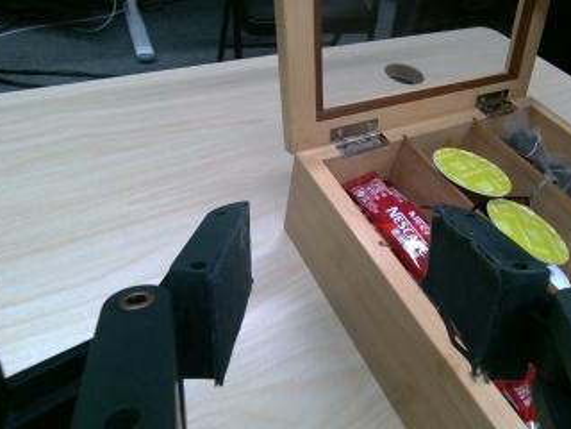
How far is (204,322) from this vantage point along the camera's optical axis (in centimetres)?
7.5

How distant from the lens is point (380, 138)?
0.26 m

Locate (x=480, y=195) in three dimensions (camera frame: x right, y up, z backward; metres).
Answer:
(0.118, 0.011, -0.227)

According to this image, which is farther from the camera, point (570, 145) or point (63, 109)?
point (63, 109)

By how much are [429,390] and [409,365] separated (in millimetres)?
14

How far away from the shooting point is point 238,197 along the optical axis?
310mm

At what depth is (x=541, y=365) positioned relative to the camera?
0.225ft

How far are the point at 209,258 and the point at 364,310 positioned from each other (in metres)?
0.15

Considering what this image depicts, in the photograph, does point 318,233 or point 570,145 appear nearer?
point 318,233

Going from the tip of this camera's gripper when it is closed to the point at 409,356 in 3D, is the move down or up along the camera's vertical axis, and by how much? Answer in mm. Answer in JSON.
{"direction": "down", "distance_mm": 62}

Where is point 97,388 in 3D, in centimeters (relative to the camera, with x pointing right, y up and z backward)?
(-2.5, -2.3, -5.2)

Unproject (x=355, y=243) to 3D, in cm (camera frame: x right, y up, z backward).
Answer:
(3.7, -1.6, -20.3)

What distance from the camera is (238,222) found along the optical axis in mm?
95

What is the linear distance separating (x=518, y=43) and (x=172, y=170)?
0.30 meters

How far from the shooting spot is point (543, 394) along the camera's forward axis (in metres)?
0.07

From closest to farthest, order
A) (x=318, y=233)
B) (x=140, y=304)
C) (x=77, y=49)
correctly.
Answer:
1. (x=140, y=304)
2. (x=318, y=233)
3. (x=77, y=49)

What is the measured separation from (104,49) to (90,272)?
1645 mm

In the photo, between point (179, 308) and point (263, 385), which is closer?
point (179, 308)

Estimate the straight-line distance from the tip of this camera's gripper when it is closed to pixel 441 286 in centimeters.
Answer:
3.1

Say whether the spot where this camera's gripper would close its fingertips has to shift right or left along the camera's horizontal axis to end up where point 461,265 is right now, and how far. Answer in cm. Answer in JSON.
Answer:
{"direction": "right", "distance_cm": 2.3}

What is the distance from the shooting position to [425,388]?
0.18 m

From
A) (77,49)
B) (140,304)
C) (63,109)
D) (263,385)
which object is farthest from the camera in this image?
(77,49)

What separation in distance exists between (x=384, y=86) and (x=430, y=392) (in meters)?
0.19

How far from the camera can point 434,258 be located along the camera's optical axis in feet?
0.32

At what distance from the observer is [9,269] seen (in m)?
0.25

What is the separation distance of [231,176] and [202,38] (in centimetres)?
166.0

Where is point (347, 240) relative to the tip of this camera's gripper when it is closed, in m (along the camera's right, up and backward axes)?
(0.017, -0.007, -0.097)
